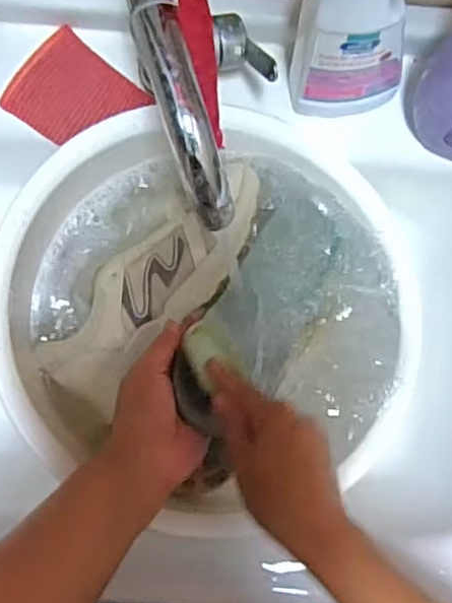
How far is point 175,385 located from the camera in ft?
1.671

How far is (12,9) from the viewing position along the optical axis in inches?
22.96

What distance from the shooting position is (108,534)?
416 mm

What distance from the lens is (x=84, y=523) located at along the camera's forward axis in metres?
0.412

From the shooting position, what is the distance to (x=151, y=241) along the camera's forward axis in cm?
56.9

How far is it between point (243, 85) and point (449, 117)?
176 mm

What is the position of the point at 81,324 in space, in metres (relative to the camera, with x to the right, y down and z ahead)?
(-0.118, 0.019, 0.557)

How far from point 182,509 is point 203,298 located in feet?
0.560

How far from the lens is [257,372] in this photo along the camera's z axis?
53.6 cm

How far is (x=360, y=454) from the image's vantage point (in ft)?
1.827

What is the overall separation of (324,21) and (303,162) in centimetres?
16.3

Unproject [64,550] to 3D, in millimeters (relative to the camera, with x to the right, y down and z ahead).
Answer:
(-95, 148, 396)

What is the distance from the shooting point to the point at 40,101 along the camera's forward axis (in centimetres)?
58.2

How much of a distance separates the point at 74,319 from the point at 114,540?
20.9cm

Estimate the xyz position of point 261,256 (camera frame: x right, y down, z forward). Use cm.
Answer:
(3.2, -3.9, 58.9)

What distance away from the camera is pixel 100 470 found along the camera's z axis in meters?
0.437
